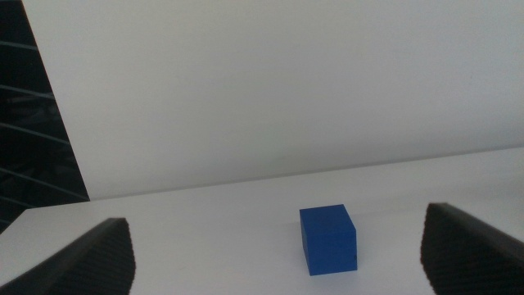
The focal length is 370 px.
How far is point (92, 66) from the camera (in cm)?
55.9
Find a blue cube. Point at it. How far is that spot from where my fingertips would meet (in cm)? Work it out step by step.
Where the fingertips would meet: at (277, 238), depth ≈ 11.9 cm
Blue cube: at (328, 228), depth ≈ 37.6 cm
Ahead = object depth - fingertip depth = 37.6 - 11.9 = 25.7 cm
Right of the fingertips ≈ 6.0 cm
Down from the fingertips ≈ 5.1 cm
Distance = √(ahead² + right² + down²) = √(25.7² + 6.0² + 5.1²) = 26.9 cm
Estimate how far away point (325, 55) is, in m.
0.573
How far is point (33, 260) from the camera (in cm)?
47.6
